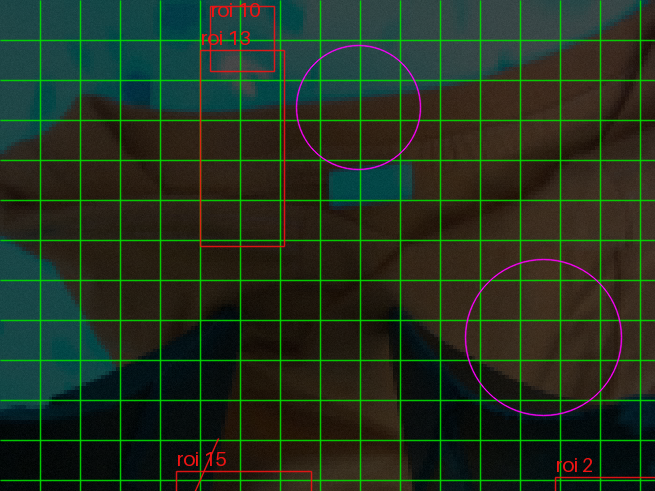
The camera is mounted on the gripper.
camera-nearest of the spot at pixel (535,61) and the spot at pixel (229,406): spot at pixel (535,61)
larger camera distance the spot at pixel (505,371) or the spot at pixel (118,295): spot at pixel (505,371)
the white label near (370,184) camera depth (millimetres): 131
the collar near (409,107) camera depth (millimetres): 129
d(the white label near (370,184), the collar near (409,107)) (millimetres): 28
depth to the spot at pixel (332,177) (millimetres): 130
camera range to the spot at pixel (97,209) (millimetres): 126
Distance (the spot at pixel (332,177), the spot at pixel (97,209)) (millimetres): 76
